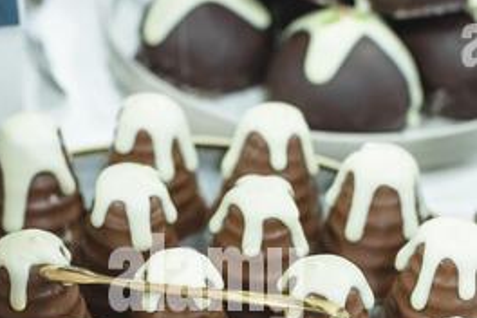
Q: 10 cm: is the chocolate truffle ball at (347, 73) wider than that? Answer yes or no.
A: No.
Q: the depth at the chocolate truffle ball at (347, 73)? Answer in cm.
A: Roughly 72.1 cm.
